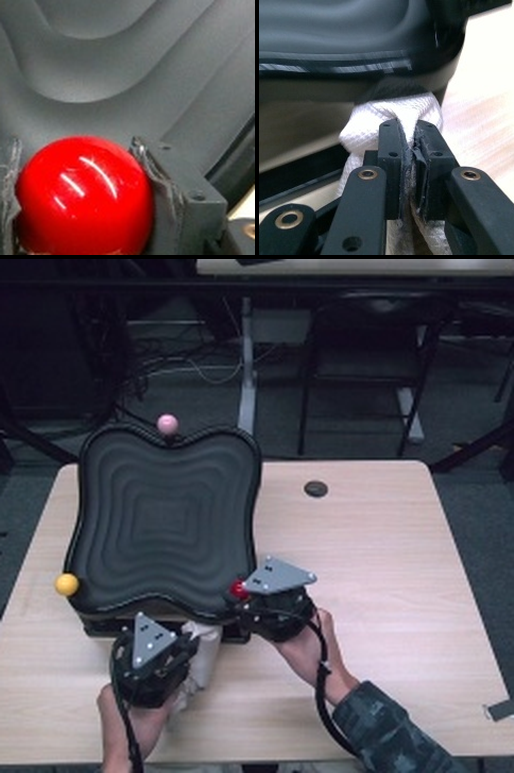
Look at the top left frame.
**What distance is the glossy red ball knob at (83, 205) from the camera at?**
3.1 inches

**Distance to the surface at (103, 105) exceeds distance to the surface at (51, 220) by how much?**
3.2 inches

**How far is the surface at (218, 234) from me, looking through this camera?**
3.1 inches

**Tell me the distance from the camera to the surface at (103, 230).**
3.1 inches

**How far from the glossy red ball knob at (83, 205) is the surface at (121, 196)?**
0.3 inches

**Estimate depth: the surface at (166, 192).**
3.3 inches

